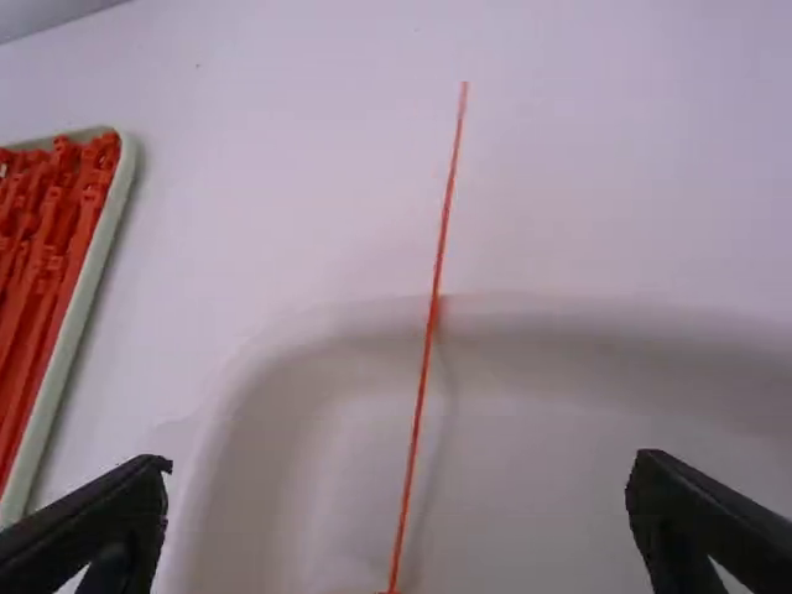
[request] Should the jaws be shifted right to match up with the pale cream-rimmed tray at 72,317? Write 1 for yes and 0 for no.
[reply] 0
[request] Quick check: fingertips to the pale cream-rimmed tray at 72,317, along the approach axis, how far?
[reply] Around 143 mm forward.
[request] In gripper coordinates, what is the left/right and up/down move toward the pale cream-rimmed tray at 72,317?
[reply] Move 165 mm left and 39 mm down.
